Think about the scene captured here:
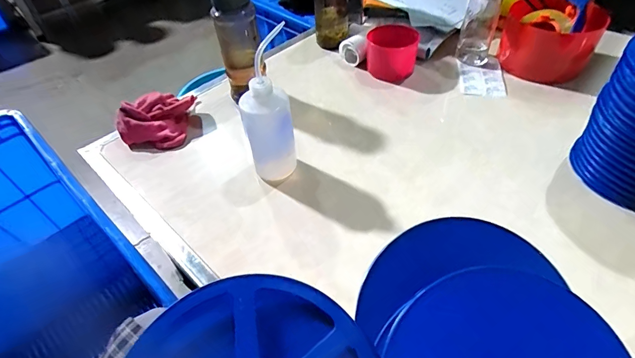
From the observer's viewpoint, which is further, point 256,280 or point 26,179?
point 26,179

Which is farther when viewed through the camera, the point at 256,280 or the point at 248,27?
the point at 248,27

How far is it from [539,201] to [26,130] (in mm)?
959

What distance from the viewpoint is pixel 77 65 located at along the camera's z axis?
211.2cm

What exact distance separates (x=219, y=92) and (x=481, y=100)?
0.54 m

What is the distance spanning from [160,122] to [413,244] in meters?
0.55

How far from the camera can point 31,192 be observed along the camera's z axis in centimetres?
88.4

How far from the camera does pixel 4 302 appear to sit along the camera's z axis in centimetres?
93.6

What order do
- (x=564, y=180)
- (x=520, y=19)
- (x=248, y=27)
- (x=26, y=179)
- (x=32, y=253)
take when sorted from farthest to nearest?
(x=32, y=253) > (x=26, y=179) > (x=520, y=19) > (x=248, y=27) > (x=564, y=180)

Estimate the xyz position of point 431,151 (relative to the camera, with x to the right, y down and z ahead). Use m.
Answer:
(0.195, -0.047, 0.636)

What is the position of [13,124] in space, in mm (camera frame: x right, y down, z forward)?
(-618, -111, 755)

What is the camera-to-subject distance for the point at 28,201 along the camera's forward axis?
895 millimetres

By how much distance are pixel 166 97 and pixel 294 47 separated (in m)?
0.34

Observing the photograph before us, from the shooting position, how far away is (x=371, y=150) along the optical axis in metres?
0.64

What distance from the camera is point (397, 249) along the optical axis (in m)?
0.29

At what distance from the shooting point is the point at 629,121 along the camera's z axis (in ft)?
1.58

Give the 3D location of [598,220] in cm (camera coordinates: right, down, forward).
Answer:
(38.9, 5.8, 51.5)

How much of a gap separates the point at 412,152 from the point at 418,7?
43.6 centimetres

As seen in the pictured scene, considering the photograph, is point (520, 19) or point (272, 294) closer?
point (272, 294)

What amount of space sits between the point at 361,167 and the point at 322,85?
23.8 cm

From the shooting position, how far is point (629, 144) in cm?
48.9

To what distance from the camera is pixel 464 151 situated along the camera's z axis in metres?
0.64

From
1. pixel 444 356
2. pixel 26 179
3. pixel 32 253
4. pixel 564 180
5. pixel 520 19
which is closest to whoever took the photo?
pixel 444 356
